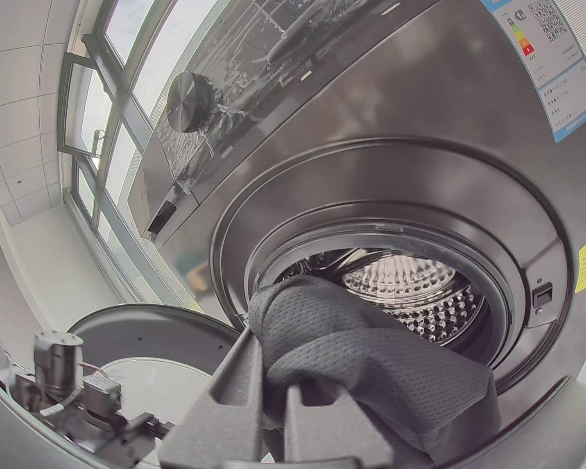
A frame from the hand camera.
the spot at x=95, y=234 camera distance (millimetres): 2740
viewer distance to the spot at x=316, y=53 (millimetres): 111
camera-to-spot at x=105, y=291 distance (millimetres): 2632
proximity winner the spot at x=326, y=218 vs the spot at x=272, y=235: spot at x=326, y=218
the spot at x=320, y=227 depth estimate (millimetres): 194
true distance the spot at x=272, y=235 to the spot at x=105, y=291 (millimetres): 3949
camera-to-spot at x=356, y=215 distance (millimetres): 176
